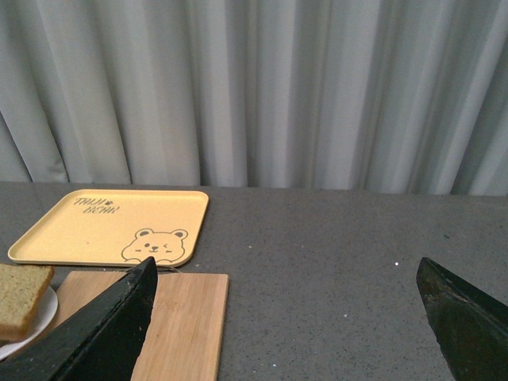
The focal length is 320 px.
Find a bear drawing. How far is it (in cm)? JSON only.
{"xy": [161, 245], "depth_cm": 54.3}
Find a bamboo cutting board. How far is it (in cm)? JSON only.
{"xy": [182, 343], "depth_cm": 36.5}
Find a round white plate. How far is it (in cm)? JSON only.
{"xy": [48, 305], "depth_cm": 40.9}
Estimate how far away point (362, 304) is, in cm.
43.6
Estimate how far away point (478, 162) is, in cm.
68.6
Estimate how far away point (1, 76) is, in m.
0.608
